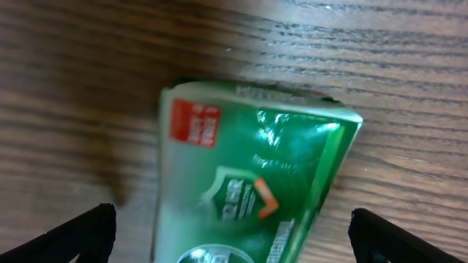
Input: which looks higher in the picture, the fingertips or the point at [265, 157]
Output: the point at [265, 157]
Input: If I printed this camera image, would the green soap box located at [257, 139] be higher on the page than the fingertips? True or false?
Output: true
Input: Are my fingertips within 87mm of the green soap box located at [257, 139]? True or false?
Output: true
